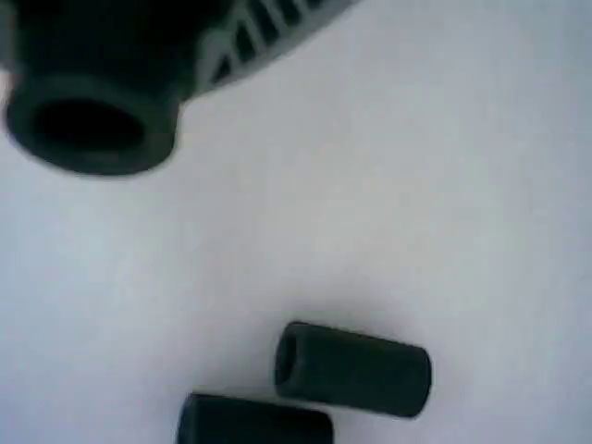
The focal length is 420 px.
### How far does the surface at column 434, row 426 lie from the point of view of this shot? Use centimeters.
approx. 18.4 centimeters

